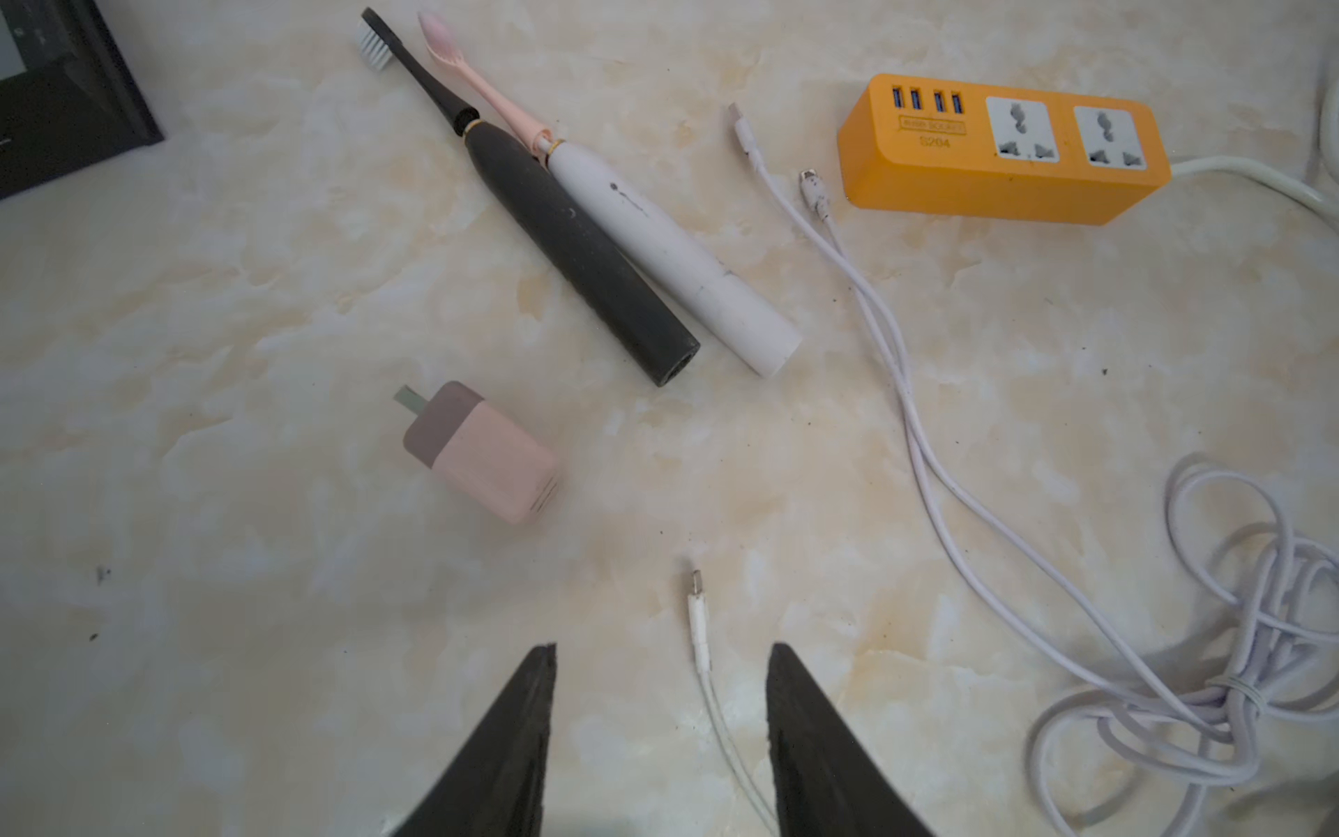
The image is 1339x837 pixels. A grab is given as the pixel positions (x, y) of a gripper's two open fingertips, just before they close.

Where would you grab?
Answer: [[457, 524], [538, 408]]

